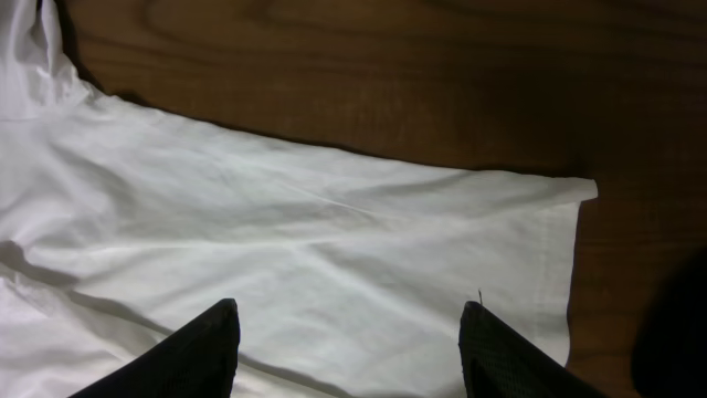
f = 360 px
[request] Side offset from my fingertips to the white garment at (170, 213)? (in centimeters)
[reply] left 14.5 centimeters
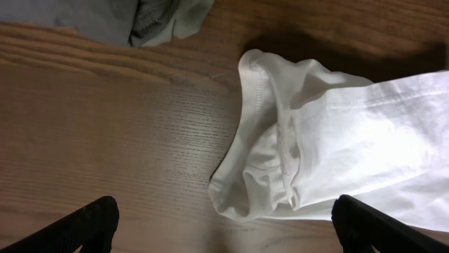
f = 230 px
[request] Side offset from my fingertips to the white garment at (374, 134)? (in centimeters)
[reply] right 14.2 centimeters
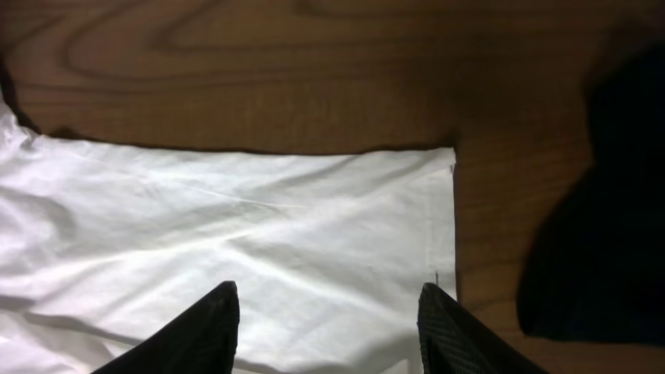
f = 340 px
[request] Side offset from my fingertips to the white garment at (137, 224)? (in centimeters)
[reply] left 16.8 centimeters
